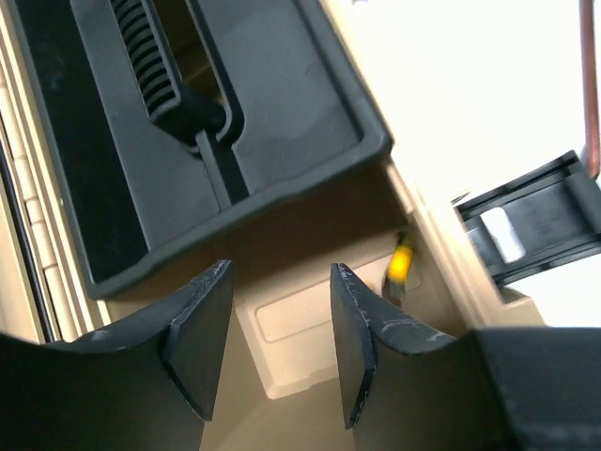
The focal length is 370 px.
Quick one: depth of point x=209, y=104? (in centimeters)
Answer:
That's 22.7 centimeters.
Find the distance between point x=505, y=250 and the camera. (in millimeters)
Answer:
Its depth is about 192 millimeters.
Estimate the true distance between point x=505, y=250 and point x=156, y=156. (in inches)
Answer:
~9.4 inches
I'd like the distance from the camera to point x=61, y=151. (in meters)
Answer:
Looks like 0.250 meters.
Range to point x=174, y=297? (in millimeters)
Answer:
I'd say 104 millimeters.
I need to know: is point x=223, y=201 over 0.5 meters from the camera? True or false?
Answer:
false
